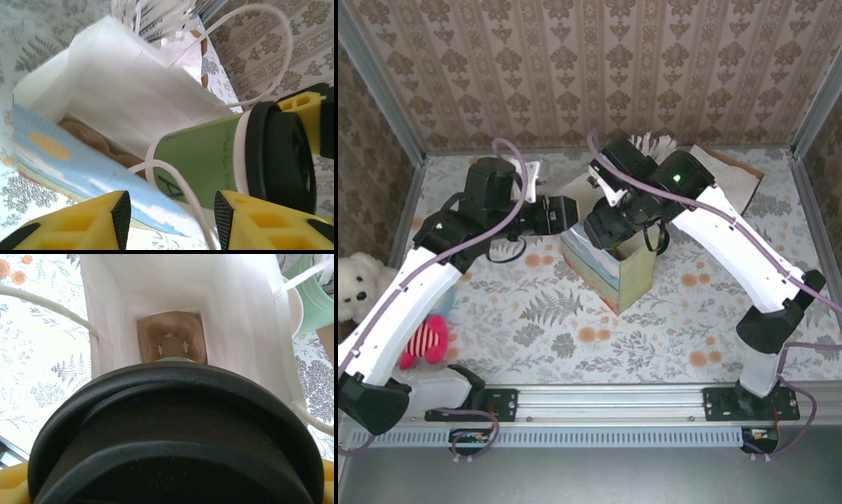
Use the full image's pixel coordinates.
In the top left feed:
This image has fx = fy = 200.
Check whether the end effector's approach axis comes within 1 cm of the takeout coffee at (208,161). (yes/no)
No
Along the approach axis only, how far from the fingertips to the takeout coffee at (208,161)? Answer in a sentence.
The approach-axis offset between the TCP and the takeout coffee at (208,161) is 4.0 cm.
